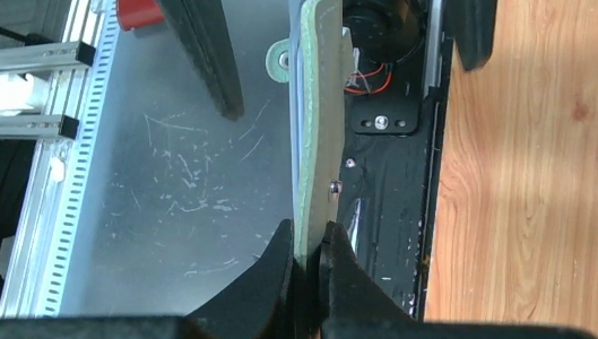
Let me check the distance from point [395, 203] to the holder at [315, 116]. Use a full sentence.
A straight line from point [395, 203] to the holder at [315, 116] would be 36.9 cm long.
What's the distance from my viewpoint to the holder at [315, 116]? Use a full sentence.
The holder at [315, 116] is at a depth of 10.0 cm.
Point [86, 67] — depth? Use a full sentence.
In this image, the depth of point [86, 67] is roughly 71.6 cm.
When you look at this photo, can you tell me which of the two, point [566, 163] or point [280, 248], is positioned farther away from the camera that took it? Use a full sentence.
Of the pair point [566, 163] and point [280, 248], the one farther out is point [566, 163].
